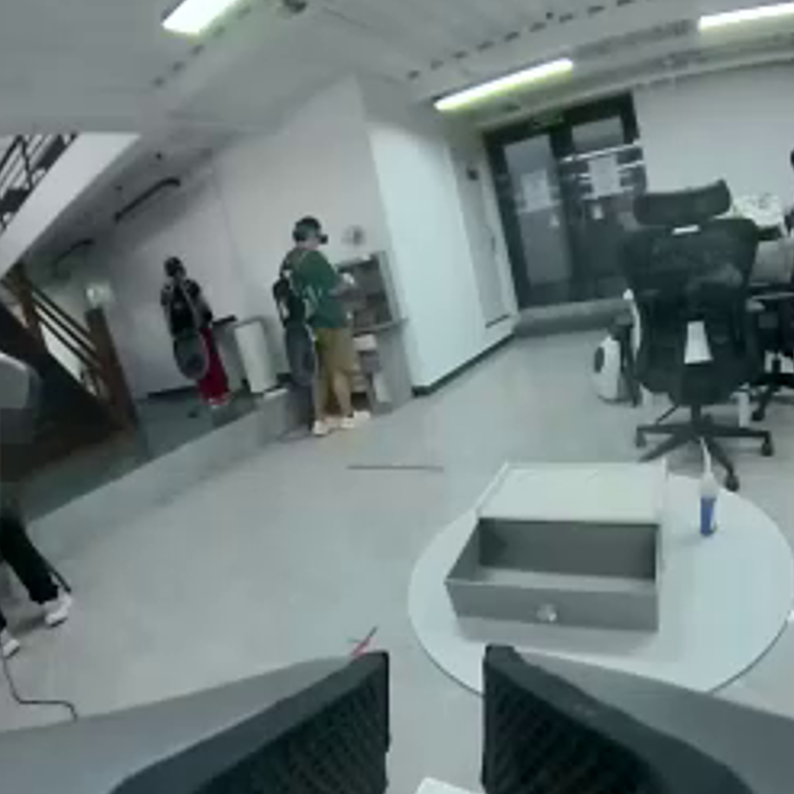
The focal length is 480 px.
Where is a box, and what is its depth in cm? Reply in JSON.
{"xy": [560, 551], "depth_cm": 60.1}
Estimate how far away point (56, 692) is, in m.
1.347
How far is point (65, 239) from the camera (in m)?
4.872
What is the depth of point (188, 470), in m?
3.234
